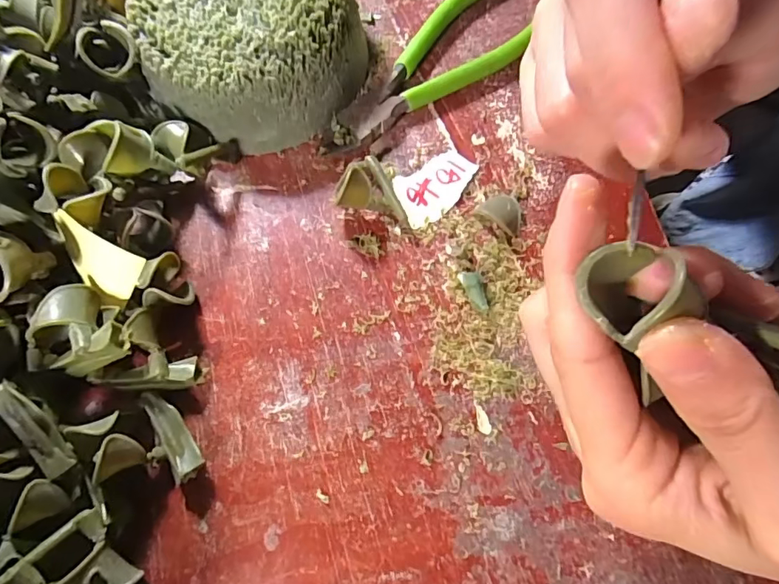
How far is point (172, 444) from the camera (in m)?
0.182
